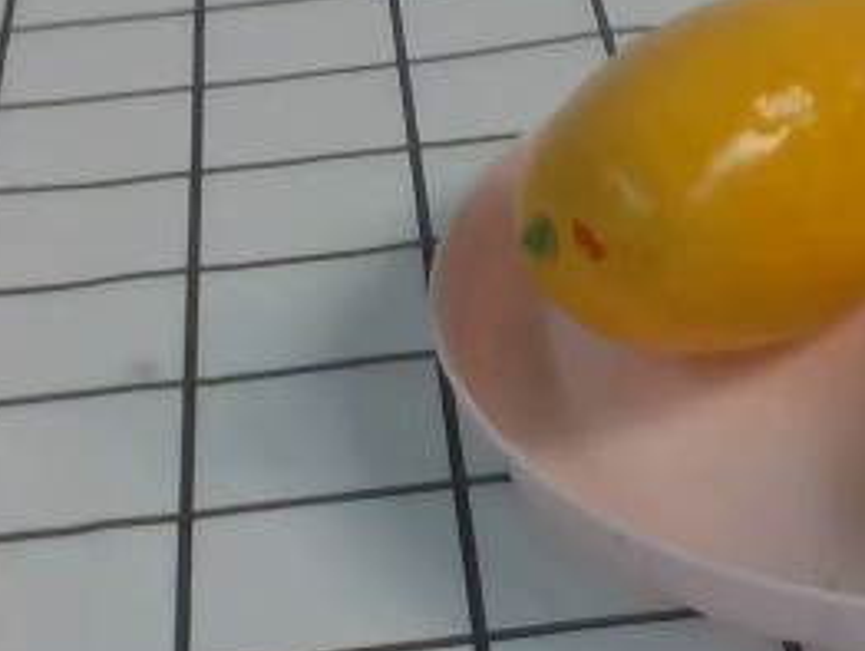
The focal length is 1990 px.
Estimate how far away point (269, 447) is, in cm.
36.3
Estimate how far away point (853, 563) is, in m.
0.321
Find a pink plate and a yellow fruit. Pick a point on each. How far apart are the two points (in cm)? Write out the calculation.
Pink plate: pixel (807, 494), depth ≈ 33.6 cm
Yellow fruit: pixel (770, 156), depth ≈ 31.9 cm
Difference across the image ≈ 5.4 cm
Depth difference = 33.6 − 31.9 = 1.7 cm
Total distance = √(difference across the image² + depth difference²) = √(5.4² + 1.7²) = 5.7 cm
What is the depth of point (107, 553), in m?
0.345
